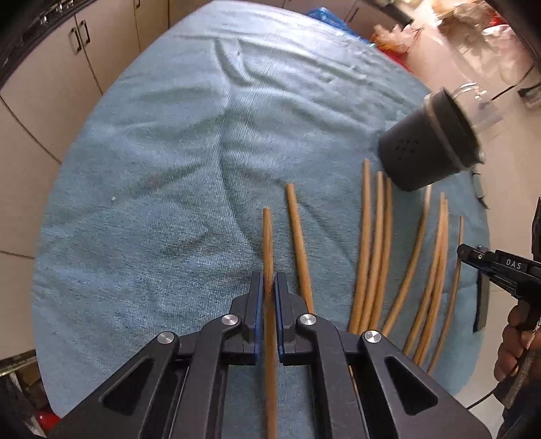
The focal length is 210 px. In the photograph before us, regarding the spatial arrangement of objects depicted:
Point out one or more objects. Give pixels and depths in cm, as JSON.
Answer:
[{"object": "ribbed blue terry-cloth towel", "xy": [162, 189], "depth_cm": 12.9}, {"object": "perforated holder", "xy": [426, 152], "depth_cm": 13.6}, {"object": "chopstick", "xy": [268, 250], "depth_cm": 13.7}]

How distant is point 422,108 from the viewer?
0.411 ft

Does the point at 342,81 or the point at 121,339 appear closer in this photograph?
the point at 121,339

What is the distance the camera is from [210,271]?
0.416 feet

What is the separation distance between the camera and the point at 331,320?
0.139 metres

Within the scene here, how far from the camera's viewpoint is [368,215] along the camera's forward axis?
16.2cm

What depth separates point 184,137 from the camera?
141 mm

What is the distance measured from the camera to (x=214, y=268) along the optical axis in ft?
0.420

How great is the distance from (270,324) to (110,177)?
157 millimetres

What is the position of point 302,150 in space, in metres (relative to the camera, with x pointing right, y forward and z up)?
(0.028, 0.165, 0.063)

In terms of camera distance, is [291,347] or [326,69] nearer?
[291,347]

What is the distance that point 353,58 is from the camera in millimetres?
244

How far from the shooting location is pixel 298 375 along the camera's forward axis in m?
0.123

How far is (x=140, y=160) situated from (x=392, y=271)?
0.231m

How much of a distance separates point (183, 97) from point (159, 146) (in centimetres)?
5.6

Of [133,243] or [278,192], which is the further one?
[278,192]

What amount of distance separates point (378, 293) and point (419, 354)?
0.110 meters

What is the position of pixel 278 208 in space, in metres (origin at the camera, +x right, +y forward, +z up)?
(0.007, 0.148, 0.012)
